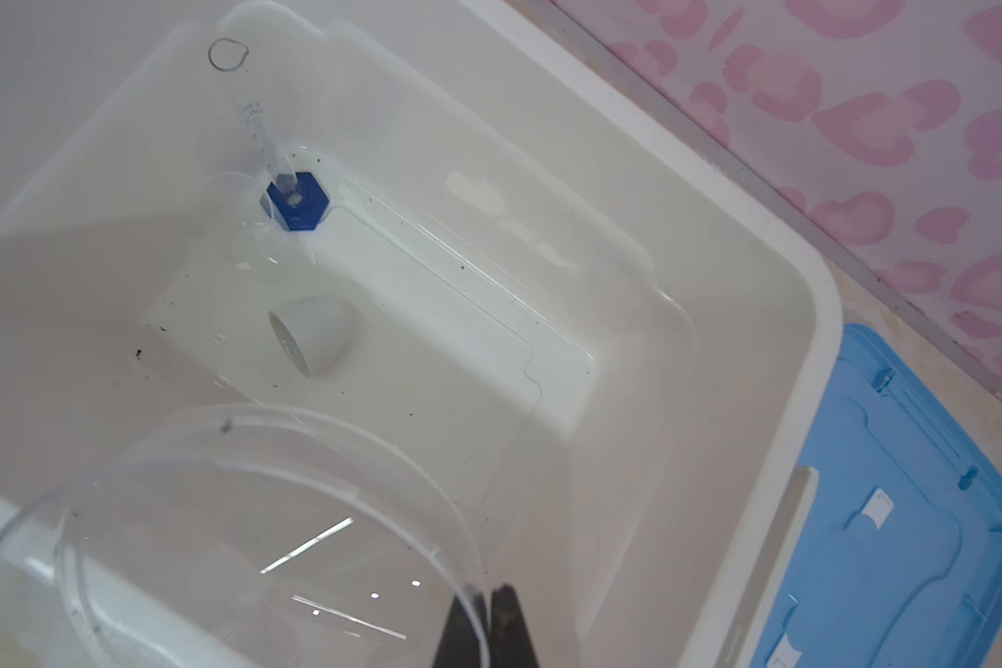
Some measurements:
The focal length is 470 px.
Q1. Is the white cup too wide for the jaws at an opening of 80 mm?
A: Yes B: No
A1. B

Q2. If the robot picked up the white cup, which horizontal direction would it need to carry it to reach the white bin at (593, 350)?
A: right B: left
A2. A

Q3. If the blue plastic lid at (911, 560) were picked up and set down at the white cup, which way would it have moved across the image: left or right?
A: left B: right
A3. A

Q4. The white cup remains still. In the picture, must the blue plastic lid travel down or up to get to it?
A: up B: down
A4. A

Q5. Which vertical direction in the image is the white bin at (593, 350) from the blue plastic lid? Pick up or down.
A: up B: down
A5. A

